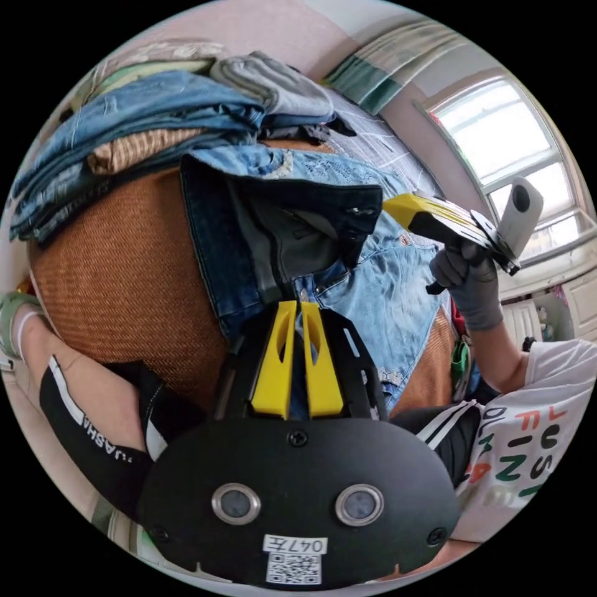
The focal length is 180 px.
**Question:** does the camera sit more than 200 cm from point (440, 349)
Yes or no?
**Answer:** No.

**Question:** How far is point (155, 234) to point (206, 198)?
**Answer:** 11.7 cm.

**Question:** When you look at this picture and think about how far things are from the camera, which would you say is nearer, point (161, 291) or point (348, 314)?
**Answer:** Point (161, 291).

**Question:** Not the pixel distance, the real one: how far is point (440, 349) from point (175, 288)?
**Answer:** 107.8 cm.

